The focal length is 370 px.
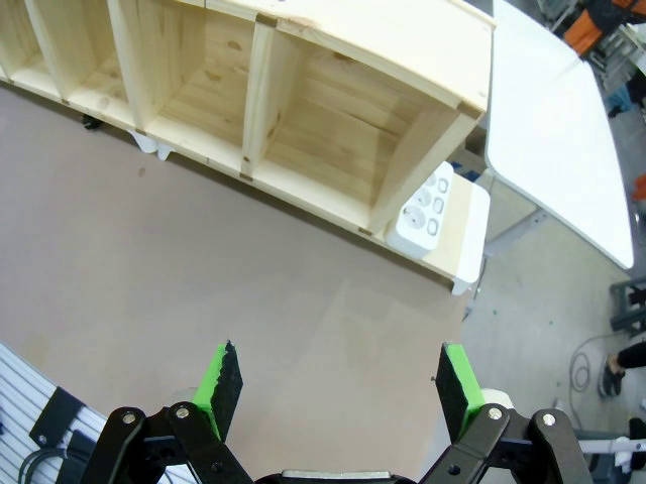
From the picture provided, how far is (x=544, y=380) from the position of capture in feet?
5.296

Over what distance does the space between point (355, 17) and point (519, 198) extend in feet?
6.756

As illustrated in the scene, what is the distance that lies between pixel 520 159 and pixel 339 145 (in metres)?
0.522

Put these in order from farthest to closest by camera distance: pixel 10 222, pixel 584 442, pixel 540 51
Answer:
pixel 584 442, pixel 540 51, pixel 10 222

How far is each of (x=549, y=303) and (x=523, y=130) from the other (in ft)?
4.496

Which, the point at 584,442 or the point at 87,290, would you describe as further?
the point at 584,442

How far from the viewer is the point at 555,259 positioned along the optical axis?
1.943 metres

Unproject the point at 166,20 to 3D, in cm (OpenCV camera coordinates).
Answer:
(-21.4, -31.1, 39.5)

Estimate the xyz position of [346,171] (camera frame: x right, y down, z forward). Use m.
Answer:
(0.036, -0.119, 0.551)

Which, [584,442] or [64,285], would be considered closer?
[64,285]

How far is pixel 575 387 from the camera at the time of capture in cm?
165.6

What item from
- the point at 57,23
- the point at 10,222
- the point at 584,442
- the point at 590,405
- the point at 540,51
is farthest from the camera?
the point at 590,405

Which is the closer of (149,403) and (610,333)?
(149,403)

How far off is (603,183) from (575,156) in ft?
0.450

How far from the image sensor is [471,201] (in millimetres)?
619

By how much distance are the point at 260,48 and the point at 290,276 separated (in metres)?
0.332

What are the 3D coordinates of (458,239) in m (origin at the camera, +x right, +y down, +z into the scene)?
(0.225, -0.016, 0.581)

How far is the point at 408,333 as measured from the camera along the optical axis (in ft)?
1.824

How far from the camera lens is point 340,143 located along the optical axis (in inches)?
22.35

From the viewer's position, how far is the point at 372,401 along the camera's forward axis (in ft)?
1.653

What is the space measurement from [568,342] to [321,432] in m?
1.941

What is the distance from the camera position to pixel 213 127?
1.720ft

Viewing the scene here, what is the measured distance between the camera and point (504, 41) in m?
1.052
